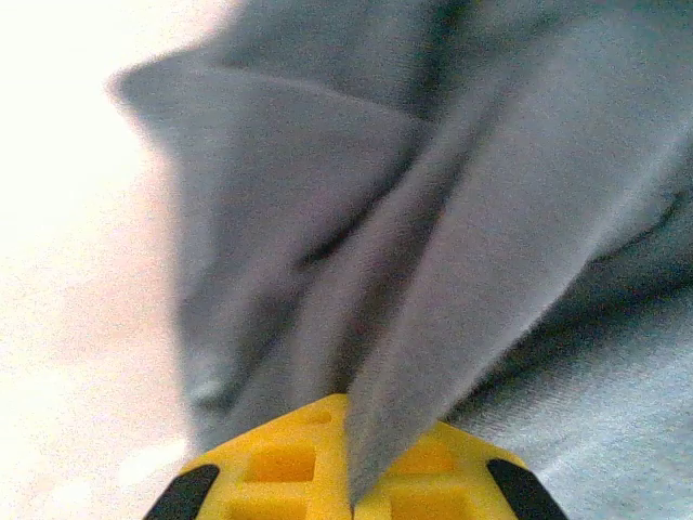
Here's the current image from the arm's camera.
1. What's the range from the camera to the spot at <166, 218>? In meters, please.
The spot at <166, 218> sits about 0.123 m away.
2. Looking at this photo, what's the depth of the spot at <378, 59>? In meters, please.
0.125 m from the camera.
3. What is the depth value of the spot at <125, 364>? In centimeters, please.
It's 12.3 cm away.
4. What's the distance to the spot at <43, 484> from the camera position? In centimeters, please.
Maybe 11.9 cm.
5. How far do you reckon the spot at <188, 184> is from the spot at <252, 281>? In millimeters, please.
Roughly 33 mm in a straight line.
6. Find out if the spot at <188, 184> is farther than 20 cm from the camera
no
